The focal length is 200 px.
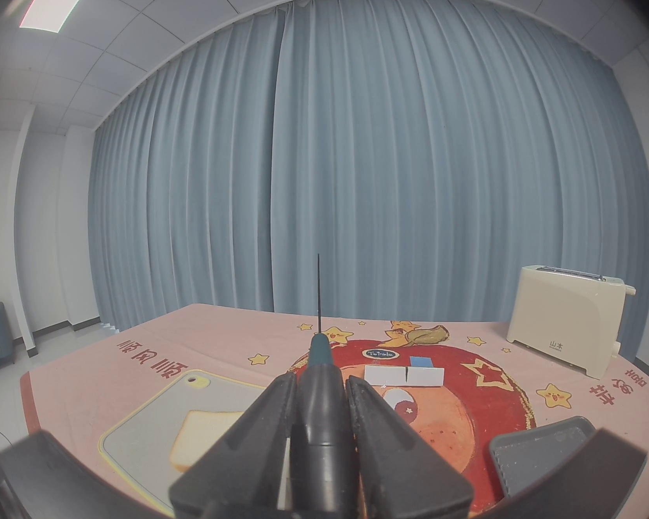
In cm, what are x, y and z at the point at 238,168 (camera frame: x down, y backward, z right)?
(-53.6, -107.7, -49.4)

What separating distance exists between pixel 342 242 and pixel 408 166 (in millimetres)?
498

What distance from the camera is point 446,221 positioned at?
2.862 feet

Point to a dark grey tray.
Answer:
(542,454)

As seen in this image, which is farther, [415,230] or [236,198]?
[236,198]

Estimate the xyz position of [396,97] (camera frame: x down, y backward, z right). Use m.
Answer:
(-0.841, -0.858, 0.367)

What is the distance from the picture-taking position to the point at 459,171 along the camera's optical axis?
84.0 cm

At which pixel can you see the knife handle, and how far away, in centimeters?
(322, 360), 8.4 centimeters

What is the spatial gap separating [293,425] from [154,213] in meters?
1.866

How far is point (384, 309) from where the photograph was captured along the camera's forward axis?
0.979m

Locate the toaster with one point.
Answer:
(569, 318)

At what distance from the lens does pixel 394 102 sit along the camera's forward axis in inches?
33.92

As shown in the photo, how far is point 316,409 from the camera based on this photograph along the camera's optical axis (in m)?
0.062

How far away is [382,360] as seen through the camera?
31.9 centimetres

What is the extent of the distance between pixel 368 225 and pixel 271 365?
80.3cm

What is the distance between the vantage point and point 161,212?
1.278m

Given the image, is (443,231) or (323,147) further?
(323,147)

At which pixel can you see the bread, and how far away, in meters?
(201, 438), 0.140 meters

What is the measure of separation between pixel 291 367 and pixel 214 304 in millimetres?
1136

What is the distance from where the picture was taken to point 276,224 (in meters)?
1.025

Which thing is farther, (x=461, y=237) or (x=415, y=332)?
(x=461, y=237)
